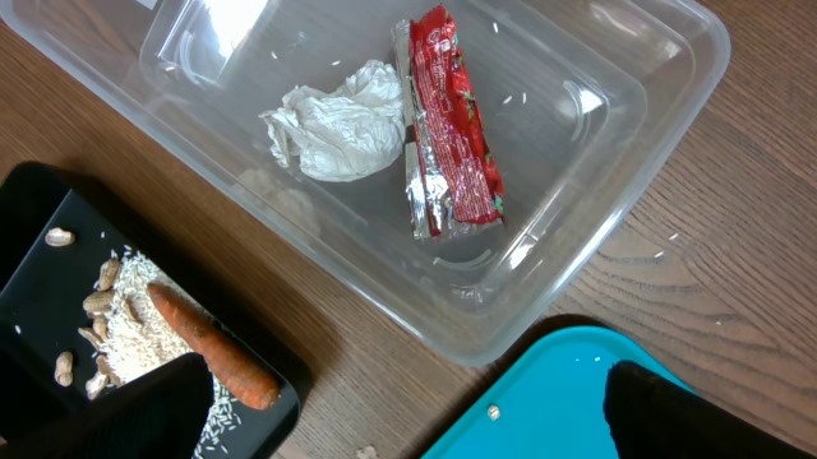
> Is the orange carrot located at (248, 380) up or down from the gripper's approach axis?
down
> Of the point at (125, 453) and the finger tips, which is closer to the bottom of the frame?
the point at (125, 453)
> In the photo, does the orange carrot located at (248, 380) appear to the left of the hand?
yes
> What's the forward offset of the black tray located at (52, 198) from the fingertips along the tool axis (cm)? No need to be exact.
23 cm
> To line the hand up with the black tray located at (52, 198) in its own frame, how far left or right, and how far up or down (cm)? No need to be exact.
28 cm to the left, then 5 cm down
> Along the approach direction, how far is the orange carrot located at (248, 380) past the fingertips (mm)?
142 mm
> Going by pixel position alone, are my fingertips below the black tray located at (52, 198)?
yes
